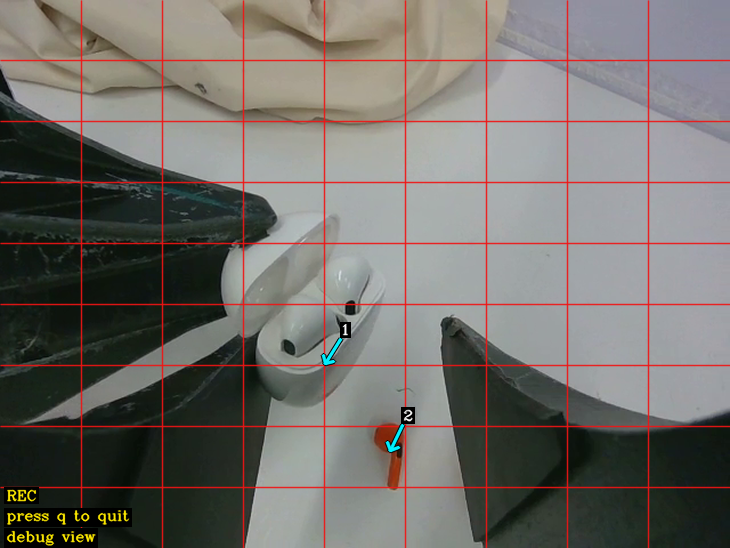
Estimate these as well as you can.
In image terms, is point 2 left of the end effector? No.
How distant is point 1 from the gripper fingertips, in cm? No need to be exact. About 4 cm.
